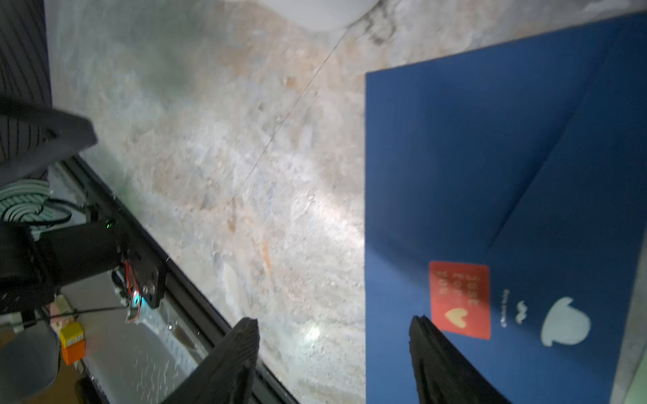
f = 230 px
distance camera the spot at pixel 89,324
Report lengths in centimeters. 45.7 cm
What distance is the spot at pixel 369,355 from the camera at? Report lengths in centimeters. 15.2 cm
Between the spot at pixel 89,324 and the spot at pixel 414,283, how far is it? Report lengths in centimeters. 65.4 cm
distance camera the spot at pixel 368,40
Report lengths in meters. 0.117 m
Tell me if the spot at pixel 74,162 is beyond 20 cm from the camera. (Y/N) Y
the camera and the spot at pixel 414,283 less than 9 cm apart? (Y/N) N
